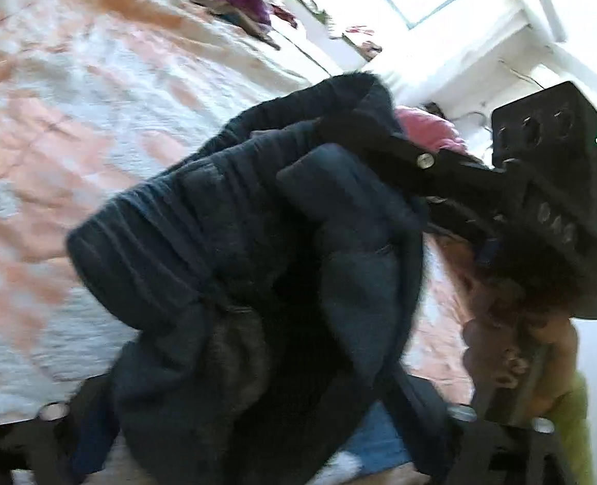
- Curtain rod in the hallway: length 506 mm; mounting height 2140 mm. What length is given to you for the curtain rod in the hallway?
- The curtain rod's length is given as 506 mm.
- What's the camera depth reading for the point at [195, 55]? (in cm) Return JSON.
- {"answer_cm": 41.1}
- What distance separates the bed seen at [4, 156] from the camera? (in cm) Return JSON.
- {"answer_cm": 12.1}
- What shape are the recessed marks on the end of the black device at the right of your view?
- Round
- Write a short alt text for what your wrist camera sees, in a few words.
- Dark cloth held up above a patterned bed
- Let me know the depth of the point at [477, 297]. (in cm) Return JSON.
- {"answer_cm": 15.6}
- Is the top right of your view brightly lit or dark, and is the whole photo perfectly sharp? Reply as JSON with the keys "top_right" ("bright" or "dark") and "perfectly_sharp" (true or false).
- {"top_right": "bright", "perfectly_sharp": false}
